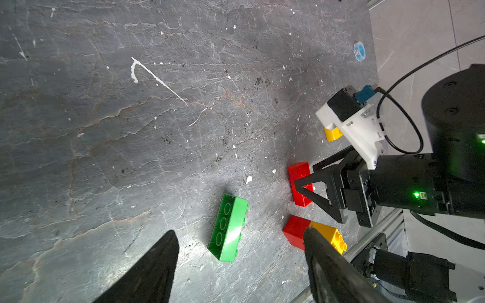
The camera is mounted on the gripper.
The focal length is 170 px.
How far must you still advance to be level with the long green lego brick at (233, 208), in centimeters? around 7.8 centimeters
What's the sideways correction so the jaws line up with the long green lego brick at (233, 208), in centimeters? left 1.0 centimeters
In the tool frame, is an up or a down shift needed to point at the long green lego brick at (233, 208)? down
